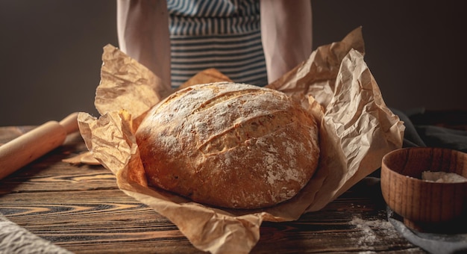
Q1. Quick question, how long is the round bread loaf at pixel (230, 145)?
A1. 9.4 inches

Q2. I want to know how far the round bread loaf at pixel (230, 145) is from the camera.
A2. 35.4 inches

